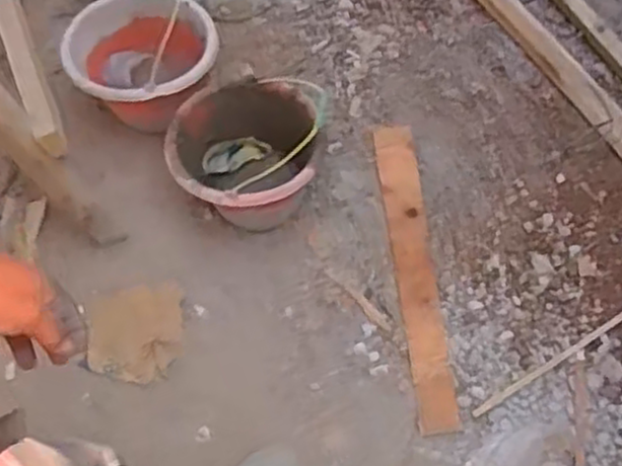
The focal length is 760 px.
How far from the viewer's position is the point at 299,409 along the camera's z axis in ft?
4.632

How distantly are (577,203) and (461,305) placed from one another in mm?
373

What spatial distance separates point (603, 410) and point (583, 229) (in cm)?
39.9

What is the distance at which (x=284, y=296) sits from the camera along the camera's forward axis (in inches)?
60.43

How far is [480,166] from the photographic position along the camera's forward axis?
167.5cm

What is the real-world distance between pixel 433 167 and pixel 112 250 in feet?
2.320

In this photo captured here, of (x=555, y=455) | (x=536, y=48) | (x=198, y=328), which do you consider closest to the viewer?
(x=555, y=455)

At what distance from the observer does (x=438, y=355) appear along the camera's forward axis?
1.454 meters

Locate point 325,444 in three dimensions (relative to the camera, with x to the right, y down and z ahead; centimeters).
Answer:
(2.6, 38.4, 137.4)

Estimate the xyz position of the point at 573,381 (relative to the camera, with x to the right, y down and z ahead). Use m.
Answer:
(0.506, 0.287, 1.431)

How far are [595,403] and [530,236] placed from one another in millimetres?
375

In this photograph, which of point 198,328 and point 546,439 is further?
point 198,328

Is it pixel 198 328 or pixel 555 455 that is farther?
pixel 198 328

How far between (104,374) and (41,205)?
16.84 inches

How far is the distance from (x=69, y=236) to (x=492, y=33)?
1.101 metres

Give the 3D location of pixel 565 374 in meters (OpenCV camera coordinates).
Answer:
(0.492, 0.274, 1.436)

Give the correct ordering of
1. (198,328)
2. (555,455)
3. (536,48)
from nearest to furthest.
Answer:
(555,455) → (198,328) → (536,48)

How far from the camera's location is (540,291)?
1.527 metres

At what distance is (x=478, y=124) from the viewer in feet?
5.684

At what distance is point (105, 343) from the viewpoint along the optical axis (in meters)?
1.486

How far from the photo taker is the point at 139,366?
147.2 cm

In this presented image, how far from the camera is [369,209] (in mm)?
1614

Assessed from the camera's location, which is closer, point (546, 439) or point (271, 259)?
point (546, 439)
